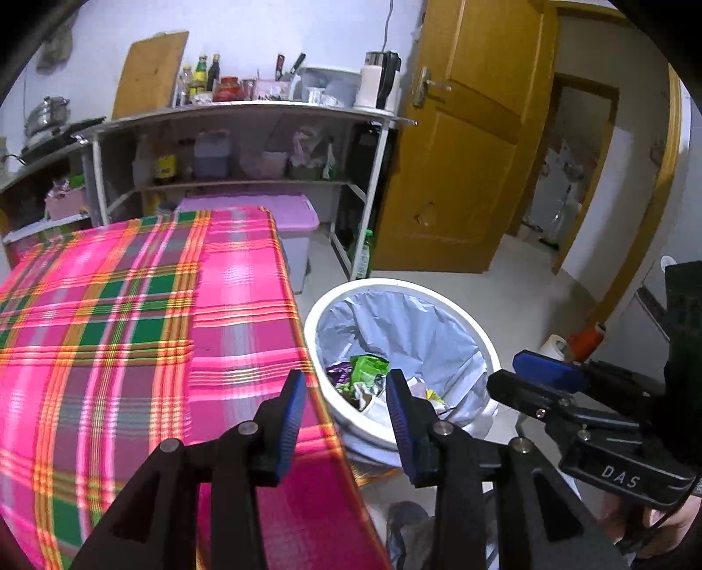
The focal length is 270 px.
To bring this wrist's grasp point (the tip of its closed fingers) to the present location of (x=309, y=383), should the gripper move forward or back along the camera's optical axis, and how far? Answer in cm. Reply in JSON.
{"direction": "forward", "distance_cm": 7.8}

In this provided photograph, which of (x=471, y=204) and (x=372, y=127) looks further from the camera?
(x=471, y=204)

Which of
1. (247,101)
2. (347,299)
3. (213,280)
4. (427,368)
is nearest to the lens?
(213,280)

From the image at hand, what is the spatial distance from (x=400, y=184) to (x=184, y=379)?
1084 mm

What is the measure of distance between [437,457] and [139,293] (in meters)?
0.325

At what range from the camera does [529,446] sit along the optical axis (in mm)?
61

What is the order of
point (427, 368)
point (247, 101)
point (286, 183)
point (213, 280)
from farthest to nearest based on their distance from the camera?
point (286, 183) > point (247, 101) > point (427, 368) > point (213, 280)

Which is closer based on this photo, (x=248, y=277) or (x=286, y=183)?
(x=248, y=277)

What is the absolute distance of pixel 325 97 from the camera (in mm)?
695

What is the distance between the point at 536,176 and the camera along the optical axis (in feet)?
6.645

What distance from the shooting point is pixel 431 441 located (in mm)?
73

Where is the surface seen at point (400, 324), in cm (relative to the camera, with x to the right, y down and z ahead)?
(8.0, 2.8, 40.5)

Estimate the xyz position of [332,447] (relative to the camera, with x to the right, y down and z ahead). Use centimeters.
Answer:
(-1.1, 9.8, 17.0)

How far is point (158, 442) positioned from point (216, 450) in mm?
133

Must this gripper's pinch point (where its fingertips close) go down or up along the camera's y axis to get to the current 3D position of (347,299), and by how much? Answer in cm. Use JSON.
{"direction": "up", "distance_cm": 4.4}

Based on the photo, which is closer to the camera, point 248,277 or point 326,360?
point 248,277

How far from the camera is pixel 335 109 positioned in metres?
0.660

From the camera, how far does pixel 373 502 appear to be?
0.533 metres

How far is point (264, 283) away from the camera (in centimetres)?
29.3

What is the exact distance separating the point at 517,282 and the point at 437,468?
193.5 centimetres

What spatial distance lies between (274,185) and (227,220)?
2.579 ft

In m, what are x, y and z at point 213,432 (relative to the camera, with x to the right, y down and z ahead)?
(-0.095, 0.089, 0.158)

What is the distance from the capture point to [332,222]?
55.90 inches

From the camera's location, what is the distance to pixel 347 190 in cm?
120.6

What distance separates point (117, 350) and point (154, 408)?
3.21 inches

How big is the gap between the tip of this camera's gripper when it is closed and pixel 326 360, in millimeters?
251

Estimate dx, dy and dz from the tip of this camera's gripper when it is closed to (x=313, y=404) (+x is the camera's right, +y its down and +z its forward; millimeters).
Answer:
(-26, 40, 63)
